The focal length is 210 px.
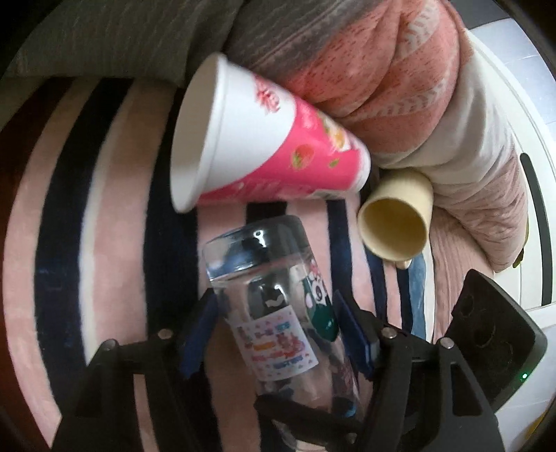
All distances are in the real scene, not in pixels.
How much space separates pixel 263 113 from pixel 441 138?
16.2cm

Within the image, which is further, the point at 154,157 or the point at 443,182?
the point at 443,182

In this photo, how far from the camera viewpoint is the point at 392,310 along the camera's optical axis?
21.4 cm

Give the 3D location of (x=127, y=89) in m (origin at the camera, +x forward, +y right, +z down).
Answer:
(0.100, -0.111, -0.108)

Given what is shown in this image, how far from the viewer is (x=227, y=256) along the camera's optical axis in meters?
0.09

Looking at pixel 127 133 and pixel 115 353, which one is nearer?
pixel 115 353

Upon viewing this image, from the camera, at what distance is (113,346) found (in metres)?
0.06

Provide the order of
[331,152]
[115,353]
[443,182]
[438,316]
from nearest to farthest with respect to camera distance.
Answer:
[115,353] → [331,152] → [443,182] → [438,316]

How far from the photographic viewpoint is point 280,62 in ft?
0.25

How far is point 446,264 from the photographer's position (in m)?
0.30

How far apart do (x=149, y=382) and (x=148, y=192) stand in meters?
0.10

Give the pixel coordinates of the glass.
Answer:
(274, 309)

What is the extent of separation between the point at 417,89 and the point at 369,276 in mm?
177

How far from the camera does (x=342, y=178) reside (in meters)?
0.13

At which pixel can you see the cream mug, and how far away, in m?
(396, 219), 0.215 m

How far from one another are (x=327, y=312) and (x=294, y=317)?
0.80 inches

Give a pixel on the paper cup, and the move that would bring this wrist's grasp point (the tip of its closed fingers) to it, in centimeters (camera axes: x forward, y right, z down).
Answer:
(263, 139), offset (-5.3, -0.5, -7.2)

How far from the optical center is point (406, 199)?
6.76 inches

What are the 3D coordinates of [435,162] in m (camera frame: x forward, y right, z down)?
(0.161, 0.159, -0.072)

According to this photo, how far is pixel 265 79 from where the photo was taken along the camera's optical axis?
8.2cm
